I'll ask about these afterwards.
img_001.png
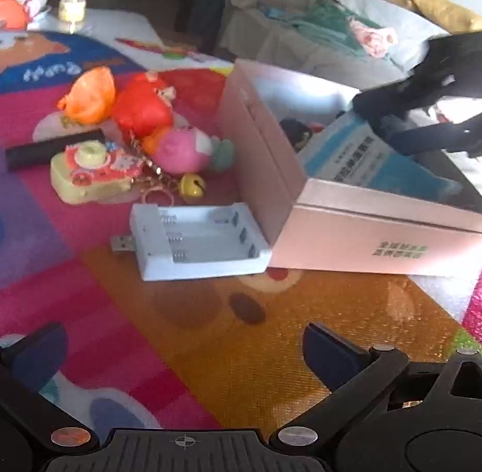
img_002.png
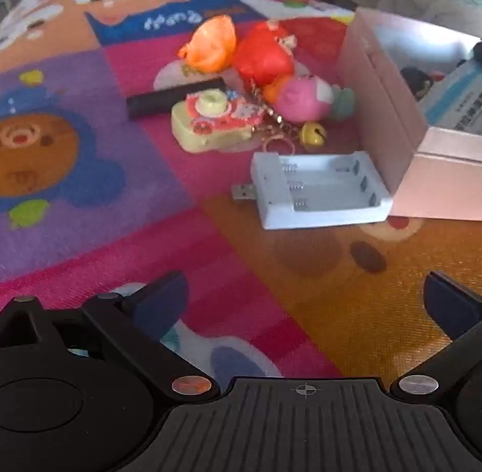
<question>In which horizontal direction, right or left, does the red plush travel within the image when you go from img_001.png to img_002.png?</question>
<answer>Right</answer>
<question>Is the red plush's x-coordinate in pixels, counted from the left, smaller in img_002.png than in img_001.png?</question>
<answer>No</answer>
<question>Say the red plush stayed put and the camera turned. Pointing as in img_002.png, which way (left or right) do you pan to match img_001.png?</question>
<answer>Right</answer>
